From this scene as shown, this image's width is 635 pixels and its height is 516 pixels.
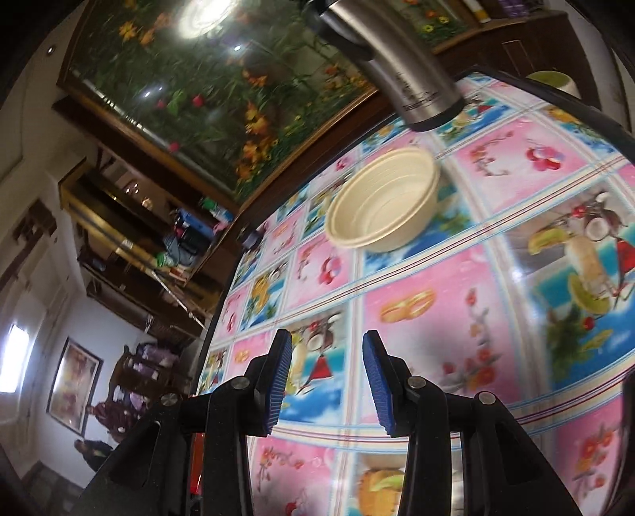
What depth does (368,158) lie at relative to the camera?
0.425 m

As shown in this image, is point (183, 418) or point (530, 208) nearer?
point (183, 418)

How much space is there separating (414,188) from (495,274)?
0.538ft

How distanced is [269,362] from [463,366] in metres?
0.127

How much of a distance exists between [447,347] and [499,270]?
0.230 feet

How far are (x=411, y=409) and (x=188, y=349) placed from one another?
4273 mm

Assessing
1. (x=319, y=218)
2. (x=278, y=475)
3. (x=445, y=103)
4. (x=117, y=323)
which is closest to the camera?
(x=278, y=475)

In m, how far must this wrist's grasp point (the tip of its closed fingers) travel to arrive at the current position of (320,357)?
0.126

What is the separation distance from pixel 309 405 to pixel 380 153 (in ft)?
1.365

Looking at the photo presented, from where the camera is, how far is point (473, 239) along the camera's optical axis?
181 mm

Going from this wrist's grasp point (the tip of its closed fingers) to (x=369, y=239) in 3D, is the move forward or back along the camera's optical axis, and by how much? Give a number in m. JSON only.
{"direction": "forward", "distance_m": 0.081}

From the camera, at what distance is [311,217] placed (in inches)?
18.38

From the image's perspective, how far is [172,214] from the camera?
179.0 centimetres

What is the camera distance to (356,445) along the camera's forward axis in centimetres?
15.7

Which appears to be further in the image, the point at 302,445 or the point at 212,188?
the point at 212,188

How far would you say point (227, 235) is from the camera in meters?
1.566

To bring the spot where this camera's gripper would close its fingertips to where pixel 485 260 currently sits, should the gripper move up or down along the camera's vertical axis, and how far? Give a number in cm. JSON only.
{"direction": "up", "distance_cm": 4.7}

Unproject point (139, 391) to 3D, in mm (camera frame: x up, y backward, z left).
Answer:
(-697, -1005, 1085)

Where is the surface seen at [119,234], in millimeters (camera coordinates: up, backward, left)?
(362, -1663, 1913)

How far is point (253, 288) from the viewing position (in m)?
0.495

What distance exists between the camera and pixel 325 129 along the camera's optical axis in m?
1.055

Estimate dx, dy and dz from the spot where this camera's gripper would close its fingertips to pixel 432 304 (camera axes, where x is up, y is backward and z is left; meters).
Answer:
(0.012, -0.054, -0.087)

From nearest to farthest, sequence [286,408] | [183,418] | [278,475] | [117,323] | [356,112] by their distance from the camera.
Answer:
[183,418] < [278,475] < [286,408] < [356,112] < [117,323]

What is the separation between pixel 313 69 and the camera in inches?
34.96

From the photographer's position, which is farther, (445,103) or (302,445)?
(445,103)

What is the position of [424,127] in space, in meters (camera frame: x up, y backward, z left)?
(0.240, -0.324, -0.165)

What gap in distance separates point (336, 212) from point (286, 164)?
1.079m
